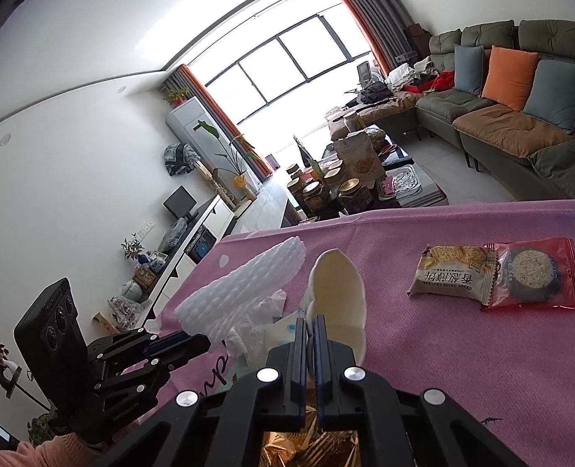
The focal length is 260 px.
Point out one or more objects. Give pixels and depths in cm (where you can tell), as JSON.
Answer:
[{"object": "red cookie pack", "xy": [535, 275]}, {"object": "wrapper", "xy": [309, 462]}, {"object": "paper cup", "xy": [339, 290], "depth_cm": 14.5}, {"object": "cracker pack", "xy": [451, 274], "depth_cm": 14.9}]

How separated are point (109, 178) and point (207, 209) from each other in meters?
1.16

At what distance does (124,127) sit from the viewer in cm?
244.7

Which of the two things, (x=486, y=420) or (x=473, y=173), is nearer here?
(x=486, y=420)

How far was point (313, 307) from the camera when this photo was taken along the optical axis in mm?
131

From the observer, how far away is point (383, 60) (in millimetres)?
2609

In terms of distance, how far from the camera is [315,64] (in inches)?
157.85

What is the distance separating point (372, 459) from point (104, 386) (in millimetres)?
189

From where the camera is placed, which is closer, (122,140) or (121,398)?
(121,398)

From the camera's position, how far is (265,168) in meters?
3.74

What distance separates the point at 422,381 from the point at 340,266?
8.9 centimetres

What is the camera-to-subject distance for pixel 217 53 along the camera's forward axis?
3.40 metres

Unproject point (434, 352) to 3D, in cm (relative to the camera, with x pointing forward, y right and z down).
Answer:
(12.8, 9.1, 7.2)

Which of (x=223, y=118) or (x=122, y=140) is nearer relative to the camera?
(x=122, y=140)

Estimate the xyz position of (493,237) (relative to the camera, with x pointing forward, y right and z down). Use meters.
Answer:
(0.154, 0.160, -0.002)

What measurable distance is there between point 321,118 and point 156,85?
9.569 feet

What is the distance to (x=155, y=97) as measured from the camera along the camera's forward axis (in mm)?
3092

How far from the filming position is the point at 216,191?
3356mm
